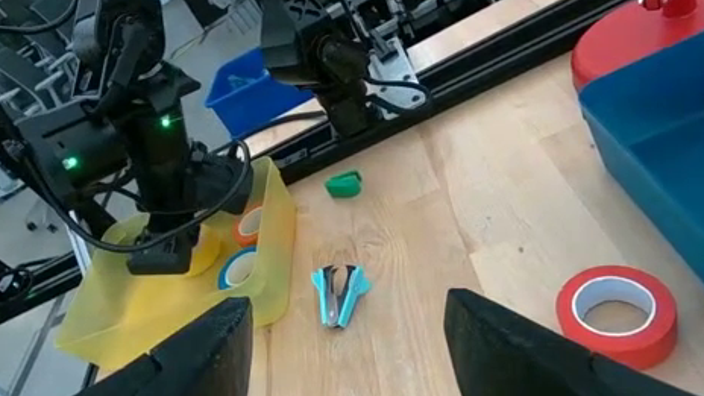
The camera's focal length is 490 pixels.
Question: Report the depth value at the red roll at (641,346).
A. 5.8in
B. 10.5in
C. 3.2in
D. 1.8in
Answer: B

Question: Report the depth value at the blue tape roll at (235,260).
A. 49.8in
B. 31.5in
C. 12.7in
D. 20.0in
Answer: D

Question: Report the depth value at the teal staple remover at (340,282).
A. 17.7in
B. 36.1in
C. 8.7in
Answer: A

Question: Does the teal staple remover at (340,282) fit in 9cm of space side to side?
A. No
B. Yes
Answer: B

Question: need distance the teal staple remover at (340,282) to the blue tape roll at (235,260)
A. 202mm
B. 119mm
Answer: B

